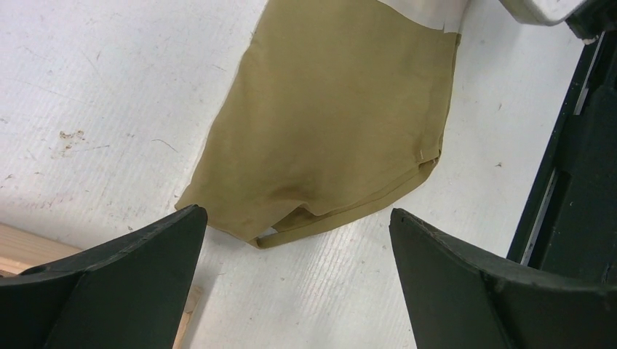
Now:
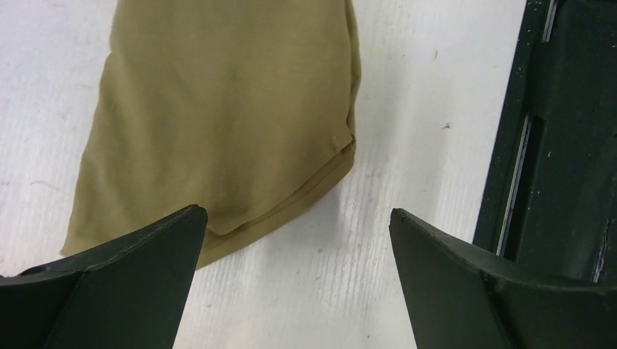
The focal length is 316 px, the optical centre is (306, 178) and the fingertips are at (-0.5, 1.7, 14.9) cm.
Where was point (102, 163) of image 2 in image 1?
[230, 135]
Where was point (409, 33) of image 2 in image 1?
[483, 85]
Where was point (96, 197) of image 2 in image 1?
[219, 162]
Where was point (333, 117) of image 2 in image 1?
[425, 136]
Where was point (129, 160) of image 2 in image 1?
[250, 137]
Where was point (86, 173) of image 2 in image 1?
[215, 141]
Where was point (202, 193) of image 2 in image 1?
[302, 177]
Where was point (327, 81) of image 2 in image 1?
[421, 107]
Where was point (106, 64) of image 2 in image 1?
[246, 54]
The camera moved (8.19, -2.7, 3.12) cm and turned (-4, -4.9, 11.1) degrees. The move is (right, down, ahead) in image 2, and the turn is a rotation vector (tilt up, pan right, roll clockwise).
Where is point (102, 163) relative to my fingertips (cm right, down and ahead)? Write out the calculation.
Match in image 1: (230, 135)
Lens distortion: small
Corrected for the turn = (230, 135) rotated by (4, 4.9, -11.1) degrees = (248, 126)
Parallax in x = 248 - 102 = 146 px
Pixels from centre = 248 - 306 = -58 px
Depth = (focal length · move right - pixels from centre · move ahead) / parallax = (316 · 8.19 - (-58) · 3.12) / 146 = (2588.04 - (-180.96)) / 146 = 2769 / 146 = 19.0 cm
Right of the camera = (x - centre x) · depth / focal length = (102 - 306) · 19.0 / 316 = -12.3 cm
Down from the camera = (y - centre y) · depth / focal length = (163 - 178) · 19.0 / 316 = -0.9 cm
Offset = (right, down, depth) - fingertips = (-12.3, -0.9, 19.0) - (-0.5, 1.7, 14.9) = (-11.8, -2.6, 4.1) cm
Would closing now pinch that exact spot? no
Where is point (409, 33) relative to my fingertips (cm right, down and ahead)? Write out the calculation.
Match in image 1: (483, 85)
Lens distortion: small
Corrected for the turn = (483, 85) rotated by (4, 4.9, -11.1) degrees = (500, 17)
Parallax in x = 500 - 409 = 91 px
Pixels from centre = 500 - 306 = 194 px
Depth = (focal length · move right - pixels from centre · move ahead) / parallax = (316 · 8.19 - 194 · 3.12) / 91 = (2588.04 - 605.28) / 91 = 1982.76 / 91 = 21.8 cm
Right of the camera = (x - centre x) · depth / focal length = (409 - 306) · 21.8 / 316 = 7.1 cm
Down from the camera = (y - centre y) · depth / focal length = (33 - 178) · 21.8 / 316 = -10.0 cm
Offset = (right, down, depth) - fingertips = (7.1, -10.0, 21.8) - (-0.5, 1.7, 14.9) = (7.6, -11.7, 6.9) cm
Would closing now pinch that exact spot? no
